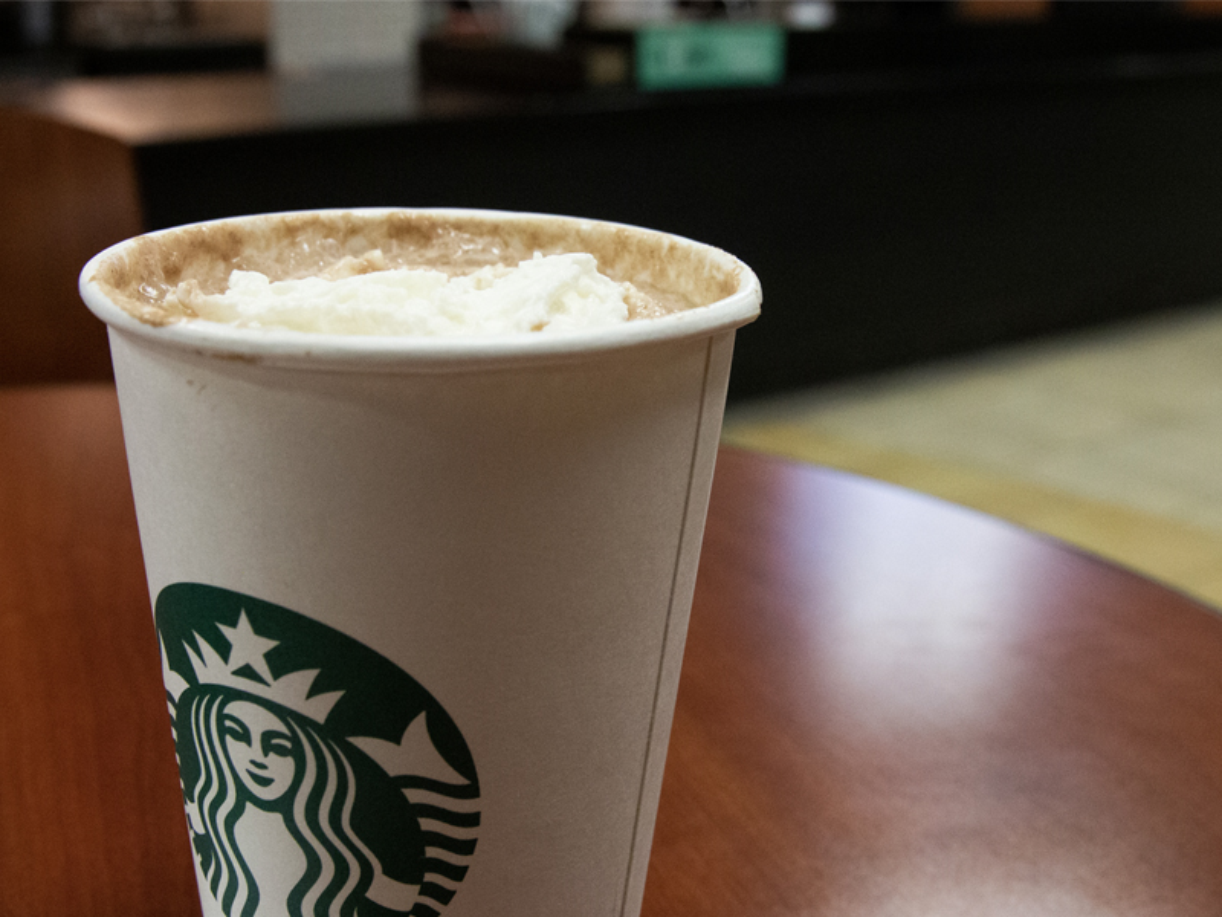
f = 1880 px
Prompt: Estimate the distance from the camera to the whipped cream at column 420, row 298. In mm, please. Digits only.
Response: 275

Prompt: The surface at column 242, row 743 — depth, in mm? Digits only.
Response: 268

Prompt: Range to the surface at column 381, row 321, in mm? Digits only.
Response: 257

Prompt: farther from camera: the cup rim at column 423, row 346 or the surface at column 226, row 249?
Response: surface at column 226, row 249

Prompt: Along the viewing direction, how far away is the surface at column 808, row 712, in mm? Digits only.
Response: 370

